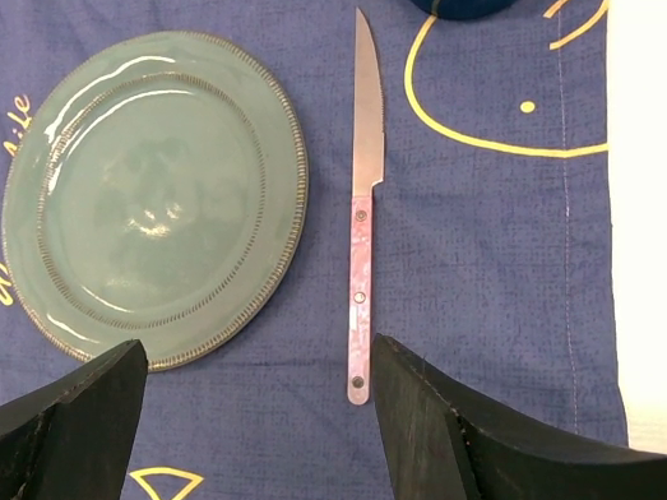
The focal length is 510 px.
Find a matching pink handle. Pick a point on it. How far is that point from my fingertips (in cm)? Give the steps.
Where the fingertips would meet: at (257, 348), depth ≈ 14.9 cm
Matching pink handle: at (362, 203), depth ≈ 28.2 cm
Ahead = object depth - fingertip depth = 28.2 - 14.9 = 13.3 cm
Right of the fingertips ≈ 5.4 cm
Down from the fingertips ≈ -6.4 cm
Straight-line distance = √(ahead² + right² + down²) = √(13.3² + 5.4² + (-6.4)²) = 15.7 cm
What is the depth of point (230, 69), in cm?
31.0
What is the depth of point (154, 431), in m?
0.308
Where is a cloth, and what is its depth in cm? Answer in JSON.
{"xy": [256, 464], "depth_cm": 28.6}
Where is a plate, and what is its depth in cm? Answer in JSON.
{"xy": [154, 197], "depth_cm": 32.5}
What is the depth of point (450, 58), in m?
0.279
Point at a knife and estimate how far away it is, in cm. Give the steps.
Pixel: (367, 135)
Edges: (362, 403), (371, 35)
Span in the image = √((371 - 362)² + (403 - 35)²) = 368 px
Actual span ≈ 21.2 cm
Depth = focal length × actual span / span in the image = 510 × 21.2 / 368 = 29.4 cm
